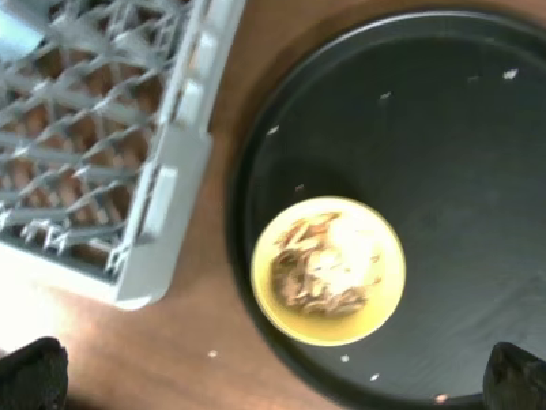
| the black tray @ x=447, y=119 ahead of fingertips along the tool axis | 13 in |
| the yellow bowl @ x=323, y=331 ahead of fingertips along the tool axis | 9 in |
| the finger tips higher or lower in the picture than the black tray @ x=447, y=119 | lower |
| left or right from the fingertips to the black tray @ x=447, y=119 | right |
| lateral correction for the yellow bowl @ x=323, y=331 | right |
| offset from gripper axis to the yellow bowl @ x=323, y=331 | right 2 in and down 7 in |
